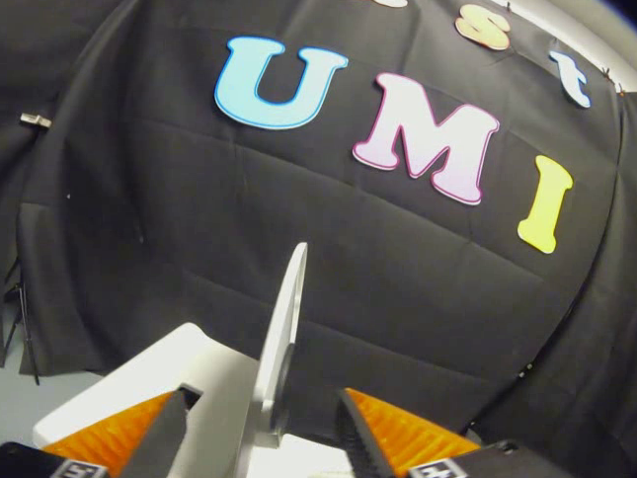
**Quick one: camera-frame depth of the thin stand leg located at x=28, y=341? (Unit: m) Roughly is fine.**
0.69 meters

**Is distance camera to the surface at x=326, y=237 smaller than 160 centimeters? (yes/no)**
Yes

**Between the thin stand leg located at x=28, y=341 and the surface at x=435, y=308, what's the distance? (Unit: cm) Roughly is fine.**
126 centimeters

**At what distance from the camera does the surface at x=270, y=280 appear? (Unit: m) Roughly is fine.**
0.76 meters

